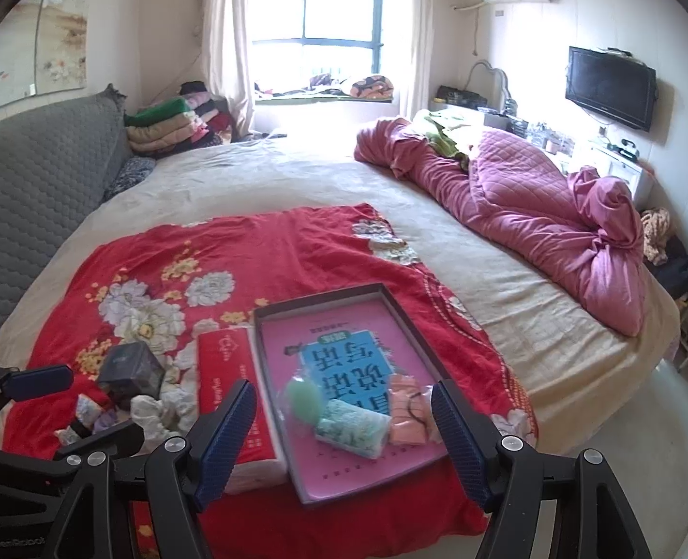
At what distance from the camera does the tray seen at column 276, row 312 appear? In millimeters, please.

471 millimeters

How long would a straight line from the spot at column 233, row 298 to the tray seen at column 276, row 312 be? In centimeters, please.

10.9 centimeters

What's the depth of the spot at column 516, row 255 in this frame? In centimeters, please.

67.5 centimeters

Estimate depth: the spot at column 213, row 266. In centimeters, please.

60.7 centimeters

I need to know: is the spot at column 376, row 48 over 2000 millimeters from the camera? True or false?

True

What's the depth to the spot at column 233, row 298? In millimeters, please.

524 millimeters

